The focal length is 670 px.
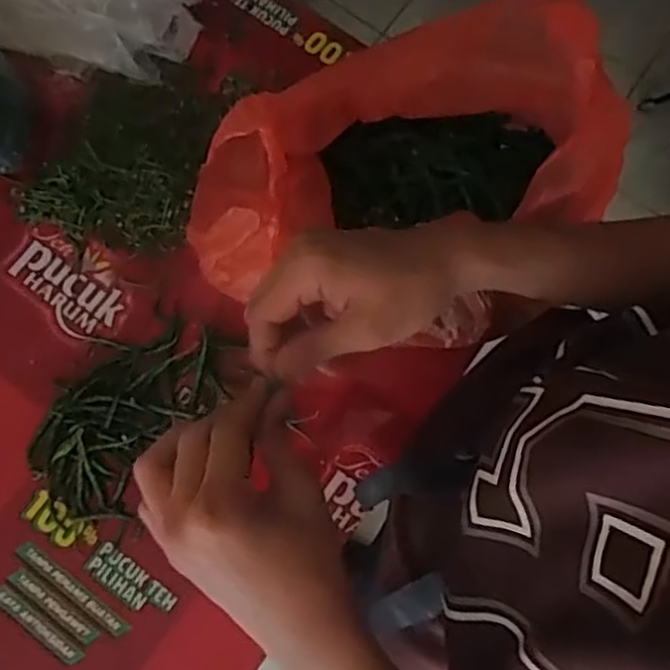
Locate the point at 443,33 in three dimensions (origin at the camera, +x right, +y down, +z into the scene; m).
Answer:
(0.106, -0.296, 0.652)

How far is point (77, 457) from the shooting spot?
710mm

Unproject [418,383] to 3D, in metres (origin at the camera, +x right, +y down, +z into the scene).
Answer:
(0.091, 0.052, 0.746)

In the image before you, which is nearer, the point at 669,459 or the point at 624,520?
the point at 669,459

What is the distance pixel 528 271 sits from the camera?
15.14 inches

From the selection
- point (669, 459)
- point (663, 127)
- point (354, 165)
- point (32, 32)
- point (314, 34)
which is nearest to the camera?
point (669, 459)

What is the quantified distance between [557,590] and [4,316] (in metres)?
0.658

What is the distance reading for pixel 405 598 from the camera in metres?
0.470

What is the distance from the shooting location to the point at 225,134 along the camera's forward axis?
1.735 ft

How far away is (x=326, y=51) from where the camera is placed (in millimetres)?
846

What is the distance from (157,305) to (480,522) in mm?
509

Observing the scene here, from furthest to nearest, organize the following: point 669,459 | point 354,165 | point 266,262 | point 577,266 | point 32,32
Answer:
point 32,32, point 354,165, point 266,262, point 577,266, point 669,459

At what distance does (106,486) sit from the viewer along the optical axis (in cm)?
71.1

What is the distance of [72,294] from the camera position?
0.767 m

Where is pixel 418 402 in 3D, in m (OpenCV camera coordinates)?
(0.090, 0.073, 0.743)

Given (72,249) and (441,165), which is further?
(72,249)

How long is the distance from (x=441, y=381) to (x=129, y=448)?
34.4 cm

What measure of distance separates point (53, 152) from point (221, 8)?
0.927 feet

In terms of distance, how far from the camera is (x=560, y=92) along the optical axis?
26.97 inches

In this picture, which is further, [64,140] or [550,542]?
[64,140]

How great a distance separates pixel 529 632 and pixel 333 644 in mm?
94

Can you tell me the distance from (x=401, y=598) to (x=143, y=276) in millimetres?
470

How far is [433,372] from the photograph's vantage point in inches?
29.42
